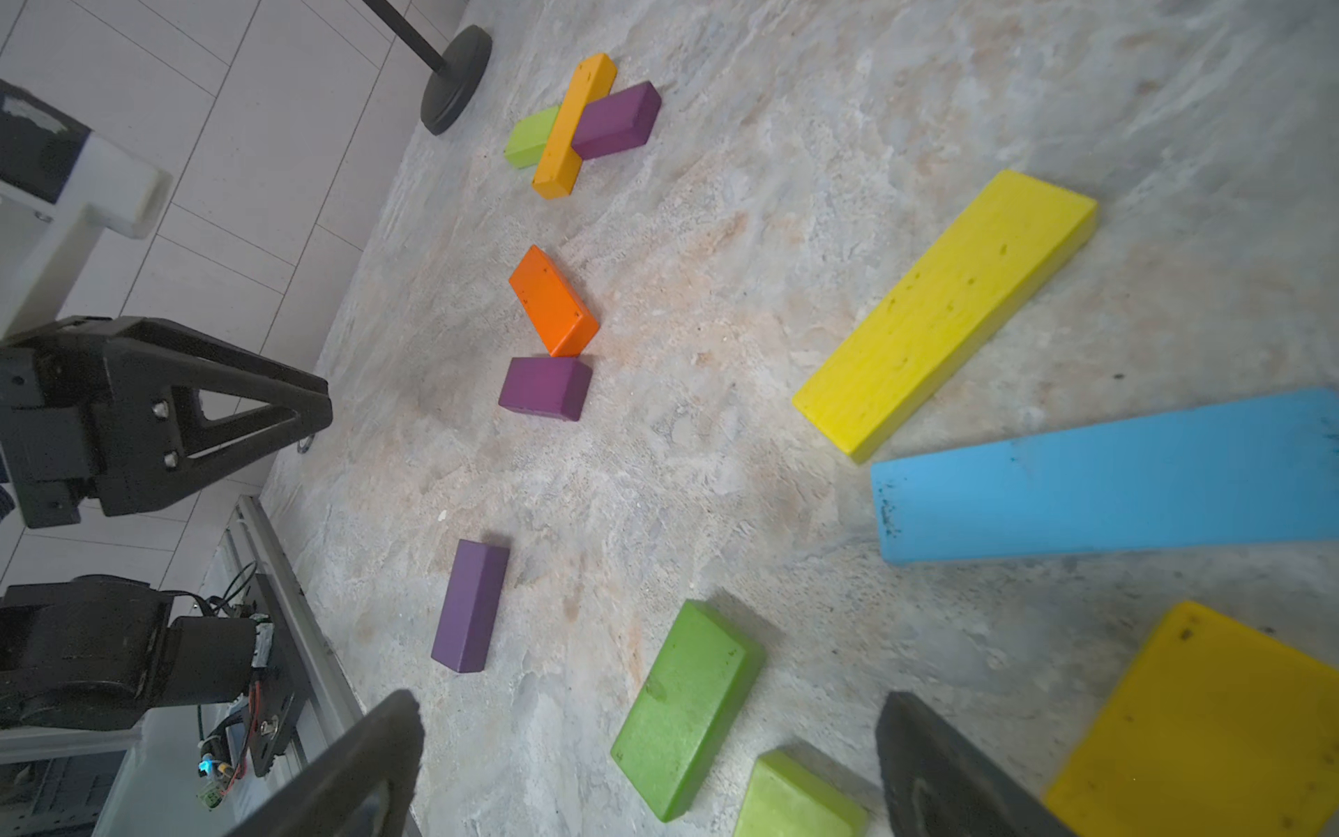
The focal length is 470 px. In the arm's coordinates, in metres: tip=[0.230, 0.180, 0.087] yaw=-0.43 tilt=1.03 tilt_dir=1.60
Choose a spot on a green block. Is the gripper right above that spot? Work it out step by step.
Green block: at (708, 660)
Spot straight below the gripper: (795, 695)
Error right in the image ≈ -0.025 m
Error up in the image ≈ 0.009 m
Image right, in the arm's axes = (cos(yaw), sin(yaw)) = (cos(-0.43), sin(-0.43)) = (0.909, -0.417)
Image up, in the arm's axes = (-sin(yaw), cos(yaw)) = (0.417, 0.909)
Move = error right × image right + error up × image up = -0.025 × (0.909, -0.417) + 0.009 × (0.417, 0.909) = (-0.019, 0.019) m
New position = tip + move = (0.230, 0.180) + (-0.019, 0.019) = (0.211, 0.199) m
Distance to move = √((-0.019)² + 0.019²) = 0.027 m
Lined up (within 0.02 m)? 0.027 ≥ 0.02, so no
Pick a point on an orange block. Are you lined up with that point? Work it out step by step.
Orange block: at (560, 315)
Spot straight below the gripper: (795, 695)
Error right in the image ≈ -0.108 m
Error up in the image ≈ 0.178 m
Image right, in the arm's axes = (cos(yaw), sin(yaw)) = (cos(-0.43), sin(-0.43)) = (0.909, -0.417)
Image up, in the arm's axes = (-sin(yaw), cos(yaw)) = (0.417, 0.909)
Move = error right × image right + error up × image up = -0.108 × (0.909, -0.417) + 0.178 × (0.417, 0.909) = (-0.024, 0.207) m
New position = tip + move = (0.230, 0.180) + (-0.024, 0.207) = (0.206, 0.387) m
Distance to move = √((-0.024)² + 0.207²) = 0.208 m
Lined up (within 0.02 m)? 0.208 ≥ 0.02, so no
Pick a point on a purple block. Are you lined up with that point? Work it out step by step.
Purple block: at (616, 123)
Spot straight below the gripper: (795, 695)
Error right in the image ≈ -0.068 m
Error up in the image ≈ 0.291 m
Image right, in the arm's axes = (cos(yaw), sin(yaw)) = (cos(-0.43), sin(-0.43)) = (0.909, -0.417)
Image up, in the arm's axes = (-sin(yaw), cos(yaw)) = (0.417, 0.909)
Move = error right × image right + error up × image up = -0.068 × (0.909, -0.417) + 0.291 × (0.417, 0.909) = (0.060, 0.293) m
New position = tip + move = (0.230, 0.180) + (0.060, 0.293) = (0.290, 0.473) m
Distance to move = √(0.060² + 0.293²) = 0.299 m
Lined up (within 0.02 m)? 0.299 ≥ 0.02, so no
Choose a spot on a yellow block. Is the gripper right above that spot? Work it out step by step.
Yellow block: at (1025, 224)
Spot straight below the gripper: (795, 695)
Error right in the image ≈ 0.091 m
Error up in the image ≈ 0.118 m
Image right, in the arm's axes = (cos(yaw), sin(yaw)) = (cos(-0.43), sin(-0.43)) = (0.909, -0.417)
Image up, in the arm's axes = (-sin(yaw), cos(yaw)) = (0.417, 0.909)
Move = error right × image right + error up × image up = 0.091 × (0.909, -0.417) + 0.118 × (0.417, 0.909) = (0.132, 0.069) m
New position = tip + move = (0.230, 0.180) + (0.132, 0.069) = (0.362, 0.249) m
Distance to move = √(0.132² + 0.069²) = 0.149 m
Lined up (within 0.02 m)? 0.149 ≥ 0.02, so no
